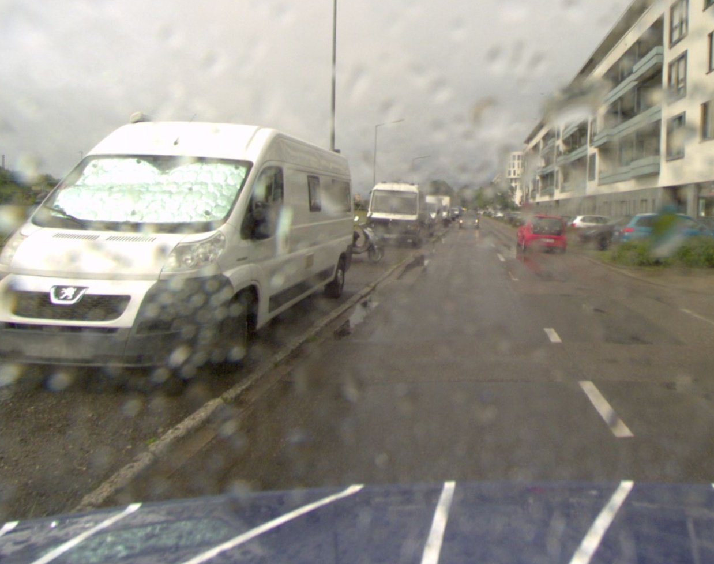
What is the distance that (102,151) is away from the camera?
5933 millimetres

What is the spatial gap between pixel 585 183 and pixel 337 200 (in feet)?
164

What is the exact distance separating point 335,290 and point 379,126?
36.2 m

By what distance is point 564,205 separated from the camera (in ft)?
215

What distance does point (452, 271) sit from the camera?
1405 cm

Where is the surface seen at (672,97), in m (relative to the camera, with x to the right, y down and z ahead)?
(19.26, -11.18, 28.27)

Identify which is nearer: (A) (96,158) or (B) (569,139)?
(A) (96,158)

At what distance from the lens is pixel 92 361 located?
14.2 feet

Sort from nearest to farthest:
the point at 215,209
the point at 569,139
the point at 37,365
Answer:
1. the point at 37,365
2. the point at 215,209
3. the point at 569,139

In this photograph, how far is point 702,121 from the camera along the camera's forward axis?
79.9ft

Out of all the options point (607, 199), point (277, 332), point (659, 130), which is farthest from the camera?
point (607, 199)

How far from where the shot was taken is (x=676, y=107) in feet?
90.8

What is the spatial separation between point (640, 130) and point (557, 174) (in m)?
37.6

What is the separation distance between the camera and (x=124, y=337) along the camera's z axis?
4.31 m

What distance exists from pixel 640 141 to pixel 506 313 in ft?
115

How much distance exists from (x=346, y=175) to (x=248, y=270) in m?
4.54

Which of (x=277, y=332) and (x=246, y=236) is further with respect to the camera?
(x=277, y=332)

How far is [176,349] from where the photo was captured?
14.4ft

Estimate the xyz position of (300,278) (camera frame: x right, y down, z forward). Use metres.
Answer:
(-0.64, -0.07, 6.80)

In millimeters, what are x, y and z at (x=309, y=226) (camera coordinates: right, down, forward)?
(-561, -737, 7053)

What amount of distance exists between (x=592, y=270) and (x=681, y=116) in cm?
1942

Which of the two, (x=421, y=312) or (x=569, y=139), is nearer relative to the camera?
(x=421, y=312)

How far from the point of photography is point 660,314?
804 cm
